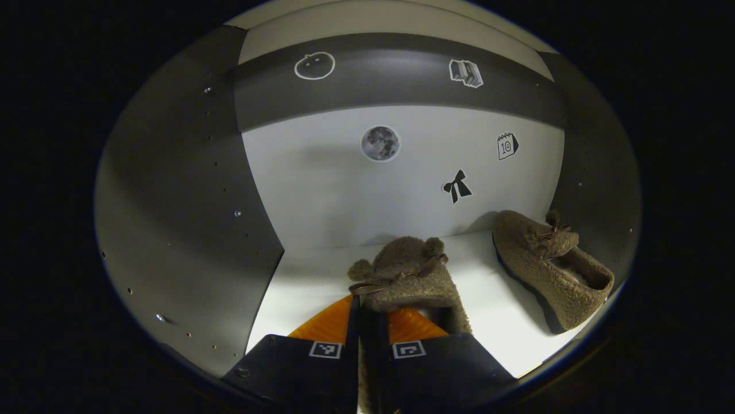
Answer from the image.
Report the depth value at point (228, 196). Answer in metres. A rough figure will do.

Around 0.15 metres

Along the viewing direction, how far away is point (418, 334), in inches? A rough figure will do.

Around 3 inches

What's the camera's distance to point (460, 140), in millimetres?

Around 166 millimetres

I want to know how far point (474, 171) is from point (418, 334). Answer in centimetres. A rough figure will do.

Around 20 centimetres

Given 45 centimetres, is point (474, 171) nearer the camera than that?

Yes

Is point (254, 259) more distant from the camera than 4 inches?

Yes

